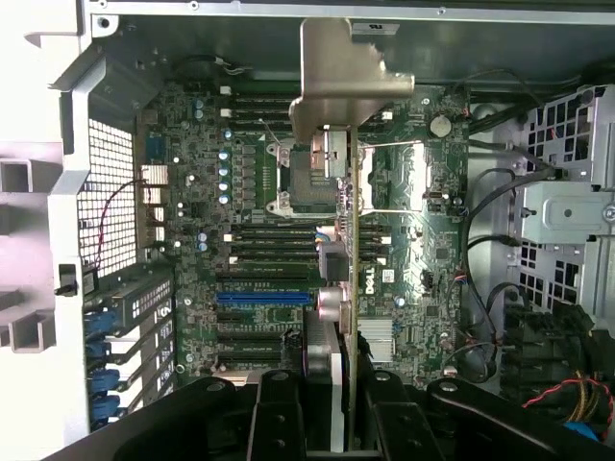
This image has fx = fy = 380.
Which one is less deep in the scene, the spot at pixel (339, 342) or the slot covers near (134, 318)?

The spot at pixel (339, 342)

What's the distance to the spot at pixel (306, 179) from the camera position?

Approx. 14.2 inches

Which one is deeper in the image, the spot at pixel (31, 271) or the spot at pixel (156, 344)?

The spot at pixel (31, 271)

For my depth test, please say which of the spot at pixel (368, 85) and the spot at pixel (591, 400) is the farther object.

The spot at pixel (591, 400)

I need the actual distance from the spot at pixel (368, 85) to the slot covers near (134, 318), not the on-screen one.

Approx. 10.1 inches

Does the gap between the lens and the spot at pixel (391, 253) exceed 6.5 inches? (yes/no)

Yes

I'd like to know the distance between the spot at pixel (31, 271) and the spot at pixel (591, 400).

Approx. 20.6 inches

